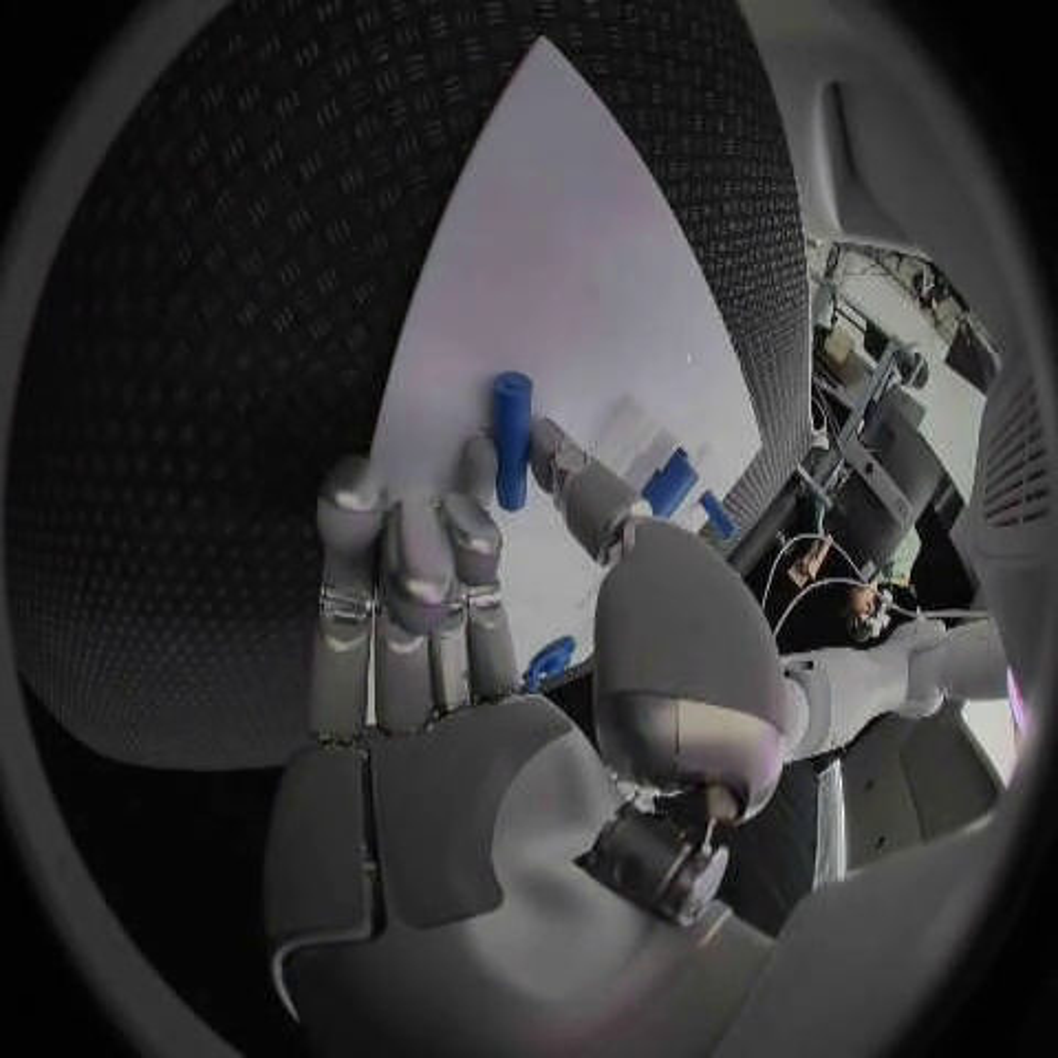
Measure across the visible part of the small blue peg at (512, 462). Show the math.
Physical size ≈ 5.5 cm
Edge pixels: (512, 371), (512, 512)
Size in pixels = 512 − 371 = 141 px
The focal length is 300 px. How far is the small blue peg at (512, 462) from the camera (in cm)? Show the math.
Depth = focal length × physical size ÷ size in pixels = 300 × 5.5 ÷ 141 = 11.7 cm
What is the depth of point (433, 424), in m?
0.106
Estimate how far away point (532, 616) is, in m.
0.253
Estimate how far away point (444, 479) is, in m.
0.123
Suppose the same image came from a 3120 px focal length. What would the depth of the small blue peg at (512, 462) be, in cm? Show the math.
Depth = focal length × physical size ÷ size in pixels = 3120 × 5.5 ÷ 141 = 121.7 cm
